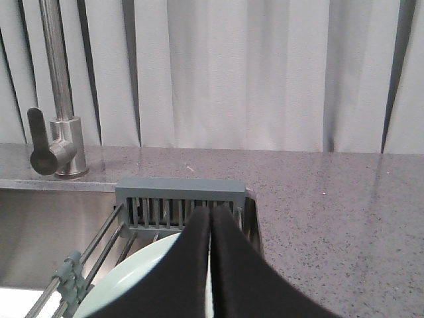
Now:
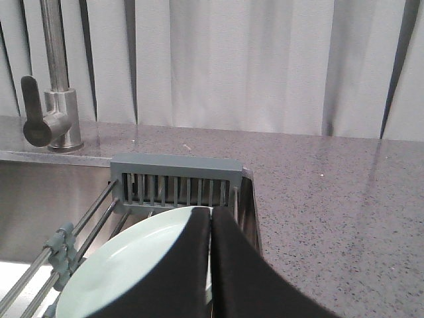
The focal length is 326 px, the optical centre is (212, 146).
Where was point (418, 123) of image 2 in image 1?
[418, 136]
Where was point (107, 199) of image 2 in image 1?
[113, 224]
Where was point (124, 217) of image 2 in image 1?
[131, 241]
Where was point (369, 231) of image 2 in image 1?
[372, 250]
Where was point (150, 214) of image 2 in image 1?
[156, 237]
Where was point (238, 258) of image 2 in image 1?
on the gripper
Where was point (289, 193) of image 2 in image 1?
[292, 213]
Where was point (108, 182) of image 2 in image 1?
[114, 207]
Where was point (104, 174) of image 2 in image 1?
[109, 199]
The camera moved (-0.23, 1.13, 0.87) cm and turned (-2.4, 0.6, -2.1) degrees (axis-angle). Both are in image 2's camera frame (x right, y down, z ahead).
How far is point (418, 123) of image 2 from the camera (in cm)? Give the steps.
Match in image 1: (418, 136)
Lens distortion: small
Corrected for the turn = (418, 136) rotated by (2.4, -0.6, 2.1) degrees = (414, 130)
Disparity in y = 130 − 123 = 7 px, too small to triangulate
Estimated depth ≈ 55.8 cm
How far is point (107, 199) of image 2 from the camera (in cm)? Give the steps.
Match in image 1: (113, 224)
Lens distortion: small
Corrected for the turn = (113, 224) rotated by (2.4, -0.6, 2.1) degrees = (108, 206)
Disparity in y = 206 − 199 = 7 px, too small to triangulate
Estimated depth ≈ 43.8 cm
